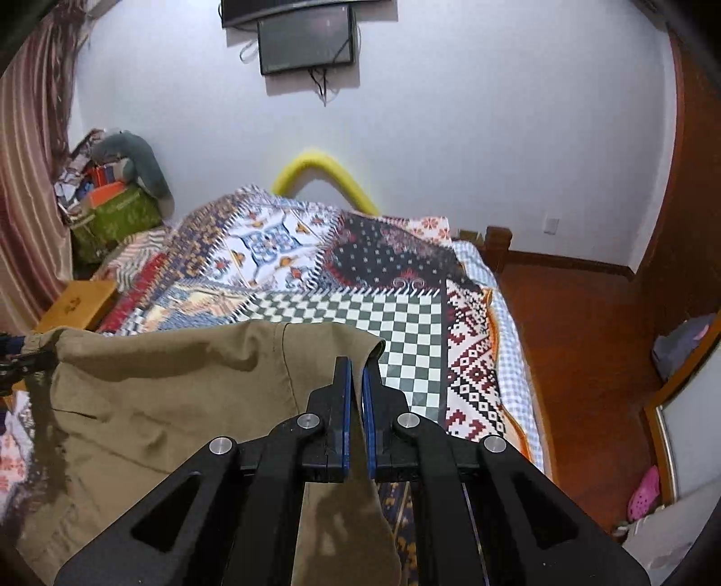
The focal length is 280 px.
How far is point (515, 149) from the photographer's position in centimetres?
100.5

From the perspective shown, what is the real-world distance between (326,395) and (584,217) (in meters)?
1.765

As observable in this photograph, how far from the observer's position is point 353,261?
44.1 cm

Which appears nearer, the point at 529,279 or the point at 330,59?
the point at 330,59

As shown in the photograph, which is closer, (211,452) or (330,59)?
(211,452)

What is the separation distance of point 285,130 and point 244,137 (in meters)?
0.223

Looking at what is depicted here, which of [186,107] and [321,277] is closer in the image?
[321,277]

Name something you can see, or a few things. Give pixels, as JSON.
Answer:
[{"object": "pants", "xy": [180, 387]}]

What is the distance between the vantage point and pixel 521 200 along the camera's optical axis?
3.837 feet

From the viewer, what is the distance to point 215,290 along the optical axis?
16.44 inches

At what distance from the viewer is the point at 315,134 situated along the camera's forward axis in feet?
3.640

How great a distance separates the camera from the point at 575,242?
1.246 metres

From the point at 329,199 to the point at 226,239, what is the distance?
893mm

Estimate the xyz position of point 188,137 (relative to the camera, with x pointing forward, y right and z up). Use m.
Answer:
(1.126, -0.883, 0.872)

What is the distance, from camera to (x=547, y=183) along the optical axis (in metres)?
1.071

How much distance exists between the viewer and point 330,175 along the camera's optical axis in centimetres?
121.8

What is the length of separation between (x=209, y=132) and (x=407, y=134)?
3.256 ft

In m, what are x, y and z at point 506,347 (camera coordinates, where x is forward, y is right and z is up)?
(0.411, 0.258, -0.081)
